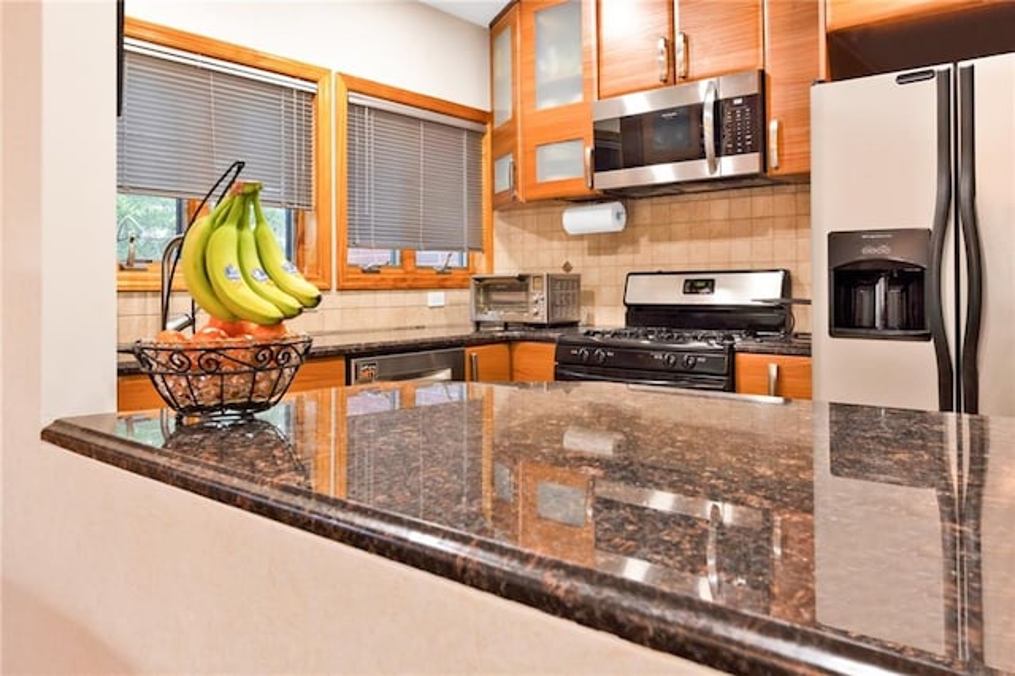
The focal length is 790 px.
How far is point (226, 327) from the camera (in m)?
1.095
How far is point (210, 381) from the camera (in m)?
1.038
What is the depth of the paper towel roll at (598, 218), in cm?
380.5
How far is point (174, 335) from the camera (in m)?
1.035
